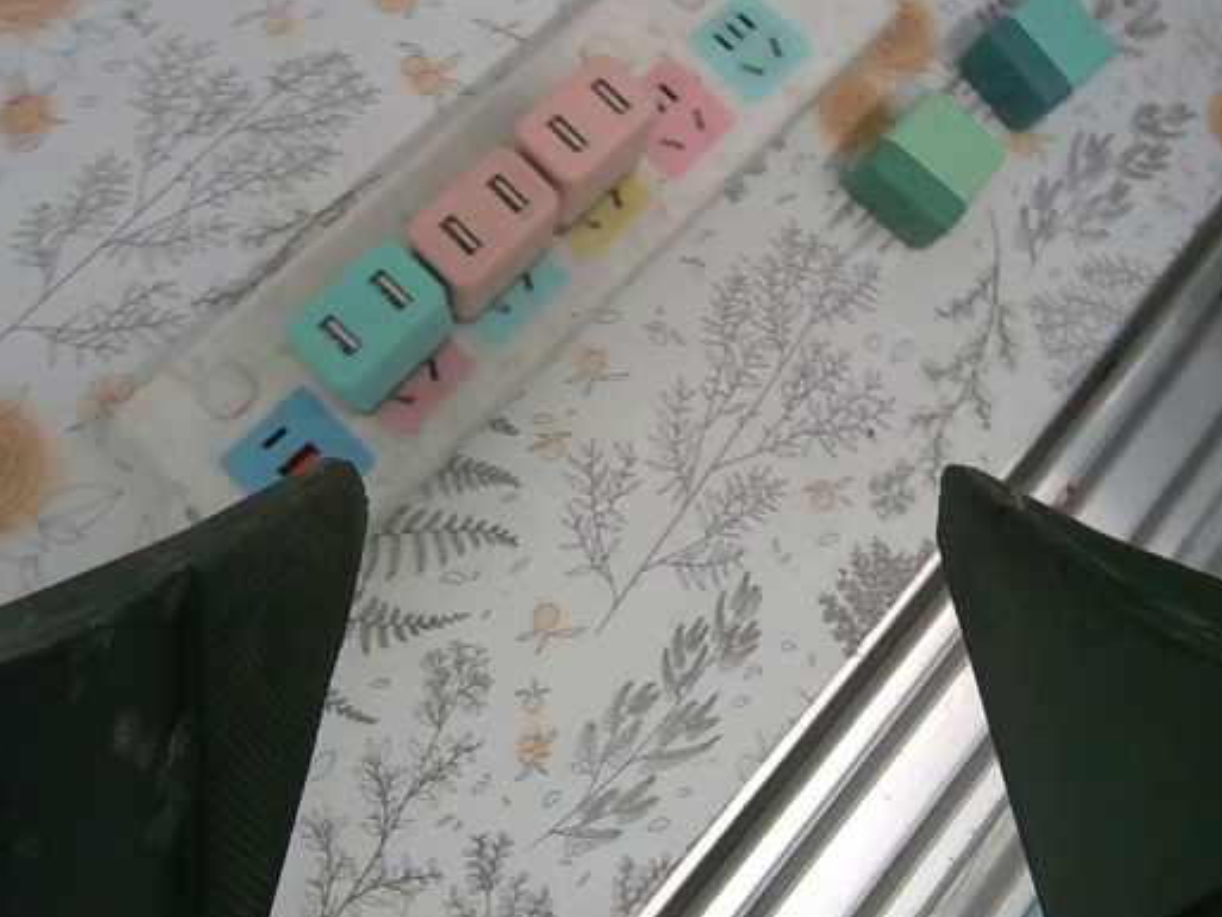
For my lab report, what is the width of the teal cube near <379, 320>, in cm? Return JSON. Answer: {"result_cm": 4.0}
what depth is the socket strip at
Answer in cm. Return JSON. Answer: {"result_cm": 28.2}
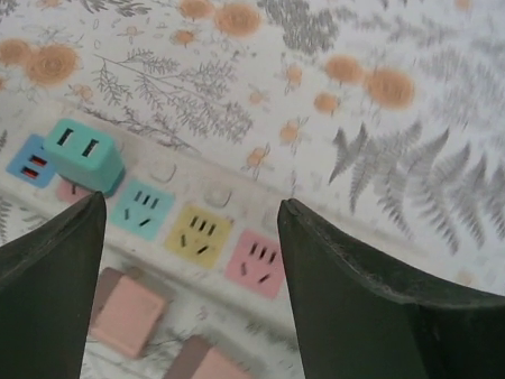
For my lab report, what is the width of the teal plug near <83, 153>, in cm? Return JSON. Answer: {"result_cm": 5.4}
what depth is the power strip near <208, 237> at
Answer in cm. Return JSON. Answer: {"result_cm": 28.3}
